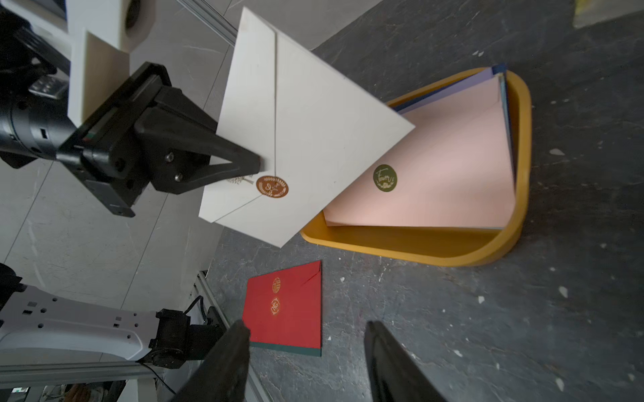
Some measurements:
In the gripper's own coordinates, how far up or down is the cream envelope at pixel (314,122) from its approach axis? (Unit: cm) Digits only. Use signs: + is down.
-7

Suppose you drive the end effector forward by 20 centimetres. Would you still come up short of the cream envelope at pixel (314,122)?
nope

